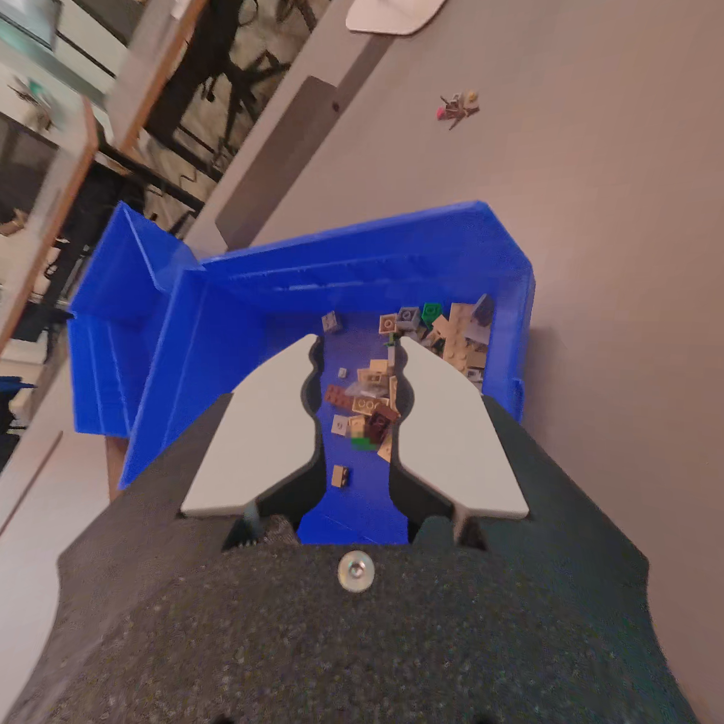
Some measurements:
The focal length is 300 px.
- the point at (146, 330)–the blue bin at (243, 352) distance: 35 centimetres.
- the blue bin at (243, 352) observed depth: 34 centimetres.
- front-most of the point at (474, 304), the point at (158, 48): The point at (474, 304).
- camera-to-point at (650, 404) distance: 16 centimetres.
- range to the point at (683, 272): 17 centimetres.
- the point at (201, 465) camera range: 7 centimetres.
